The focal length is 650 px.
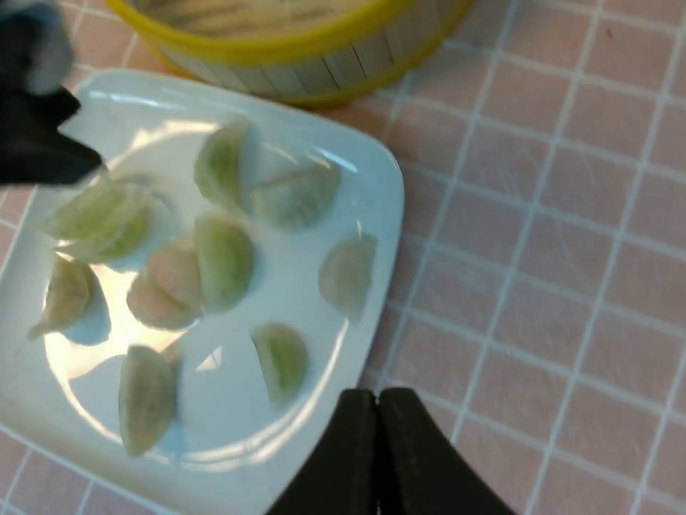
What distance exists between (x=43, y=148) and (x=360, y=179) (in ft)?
0.577

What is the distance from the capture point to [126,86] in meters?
0.422

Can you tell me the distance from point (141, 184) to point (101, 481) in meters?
0.181

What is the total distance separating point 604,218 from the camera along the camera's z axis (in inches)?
14.22

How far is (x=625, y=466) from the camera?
0.336 meters

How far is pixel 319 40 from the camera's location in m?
0.346

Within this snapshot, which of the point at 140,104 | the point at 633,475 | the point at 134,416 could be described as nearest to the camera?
the point at 633,475

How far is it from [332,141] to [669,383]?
22.9cm

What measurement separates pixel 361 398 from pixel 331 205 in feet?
0.936

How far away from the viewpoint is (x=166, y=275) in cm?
38.6

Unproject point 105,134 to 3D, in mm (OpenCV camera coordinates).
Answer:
(-155, -80, 430)

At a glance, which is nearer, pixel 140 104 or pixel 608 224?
pixel 608 224

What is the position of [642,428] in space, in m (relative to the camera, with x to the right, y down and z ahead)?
(0.157, 0.090, 0.338)

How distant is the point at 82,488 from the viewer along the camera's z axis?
399 mm

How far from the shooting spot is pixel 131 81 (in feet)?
1.375

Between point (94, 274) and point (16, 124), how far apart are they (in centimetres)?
17.2

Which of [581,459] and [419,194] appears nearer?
[581,459]

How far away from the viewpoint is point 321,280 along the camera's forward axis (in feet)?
1.215

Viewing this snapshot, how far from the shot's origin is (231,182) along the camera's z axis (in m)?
0.400

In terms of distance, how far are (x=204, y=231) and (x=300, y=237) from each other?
0.057m

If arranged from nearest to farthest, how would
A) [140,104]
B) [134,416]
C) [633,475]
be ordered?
[633,475] < [134,416] < [140,104]

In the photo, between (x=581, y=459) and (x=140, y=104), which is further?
(x=140, y=104)

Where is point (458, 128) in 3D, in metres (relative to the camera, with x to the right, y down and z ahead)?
(0.069, -0.077, 0.389)
